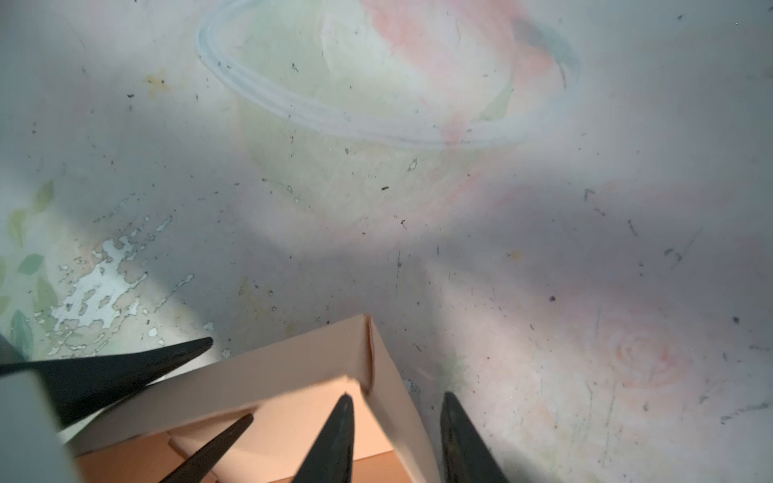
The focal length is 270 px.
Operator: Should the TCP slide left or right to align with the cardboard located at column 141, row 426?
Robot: left
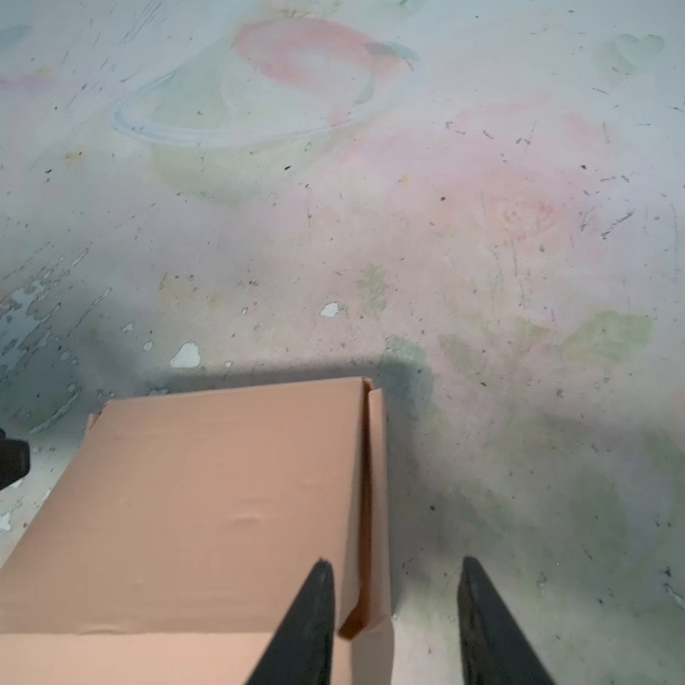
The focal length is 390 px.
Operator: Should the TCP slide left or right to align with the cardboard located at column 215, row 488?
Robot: left
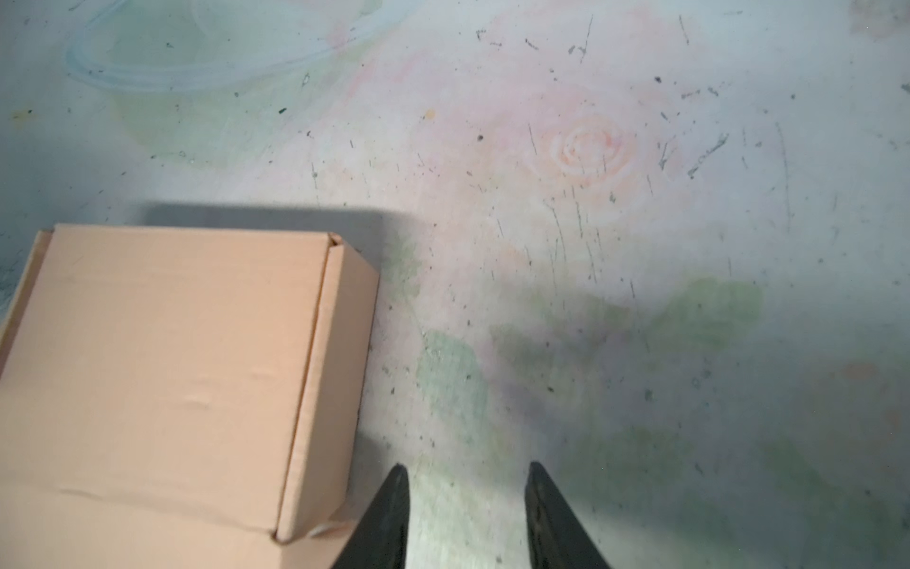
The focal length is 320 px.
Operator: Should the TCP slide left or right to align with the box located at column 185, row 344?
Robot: left
